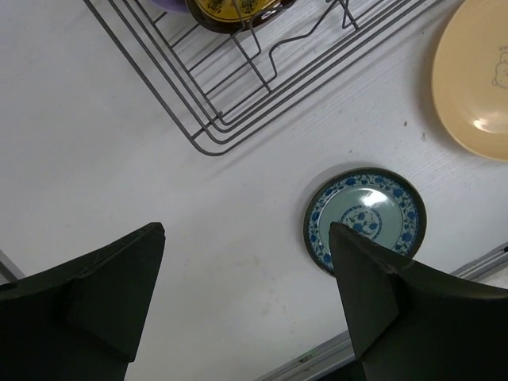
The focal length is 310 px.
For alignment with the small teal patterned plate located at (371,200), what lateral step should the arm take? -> 150 mm to the right
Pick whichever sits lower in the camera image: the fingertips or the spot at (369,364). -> the spot at (369,364)
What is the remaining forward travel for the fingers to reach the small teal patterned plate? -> 157 mm
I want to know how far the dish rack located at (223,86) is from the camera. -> 360 mm
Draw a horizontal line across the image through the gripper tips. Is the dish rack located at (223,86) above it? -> yes
